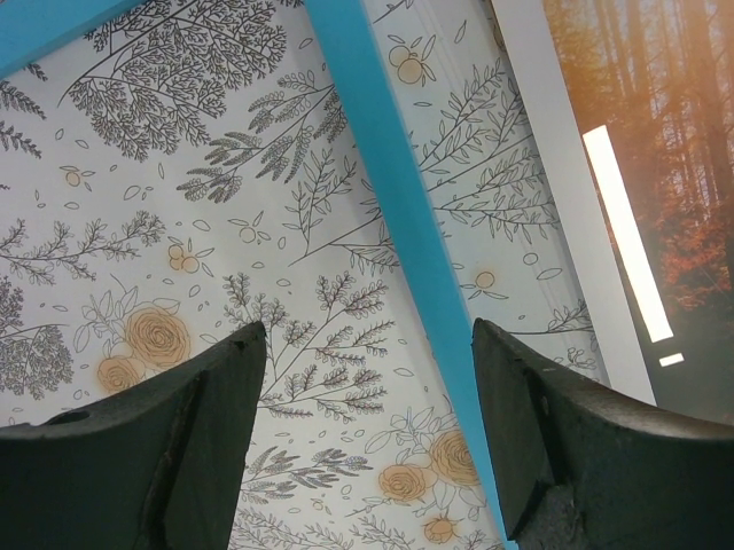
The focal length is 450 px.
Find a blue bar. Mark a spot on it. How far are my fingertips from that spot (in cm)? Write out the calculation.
Where the fingertips would meet: pixel (367, 335), depth: about 14.9 cm
Blue bar: pixel (340, 22), depth: about 17.7 cm
Forward = object depth - fingertip depth = 17.7 - 14.9 = 2.8 cm
Right of the fingertips: about -1.1 cm
Down from the fingertips: about -12.1 cm
Distance = sqrt(forward^2 + right^2 + down^2) = sqrt(2.8^2 + (-1.1)^2 + (-12.1)^2) = 12.5 cm
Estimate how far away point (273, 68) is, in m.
0.19
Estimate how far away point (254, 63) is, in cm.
19.4
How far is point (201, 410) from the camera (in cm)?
9.4
